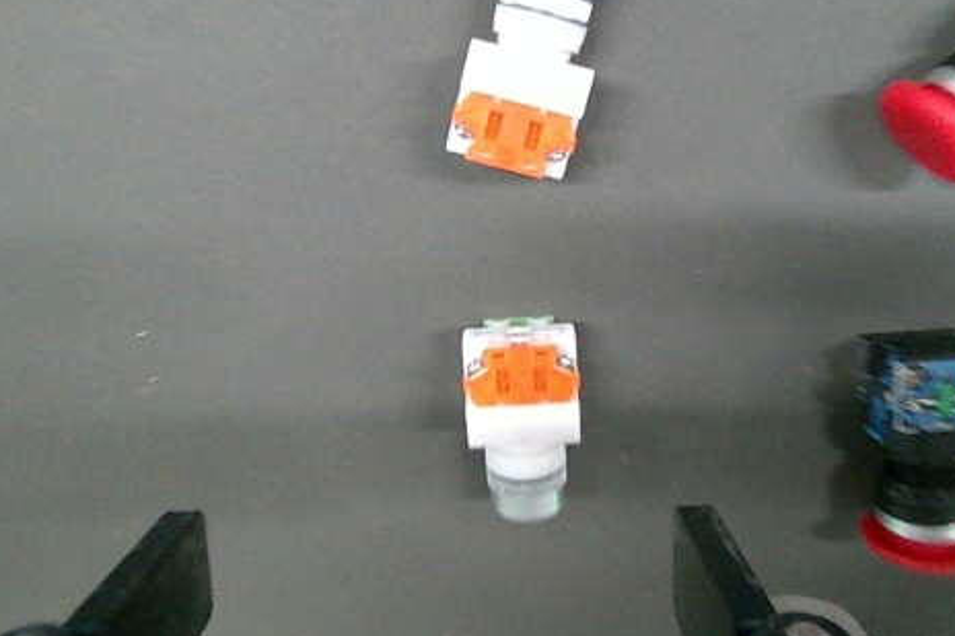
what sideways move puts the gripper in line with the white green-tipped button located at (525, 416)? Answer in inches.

0.8 in to the right or so.

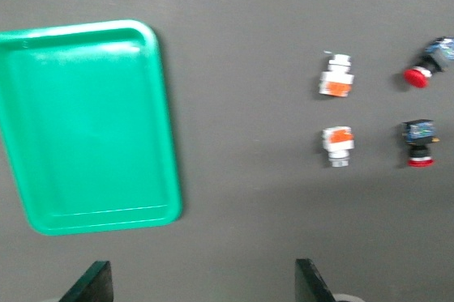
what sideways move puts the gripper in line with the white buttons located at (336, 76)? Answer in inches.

7.1 in to the right or so.

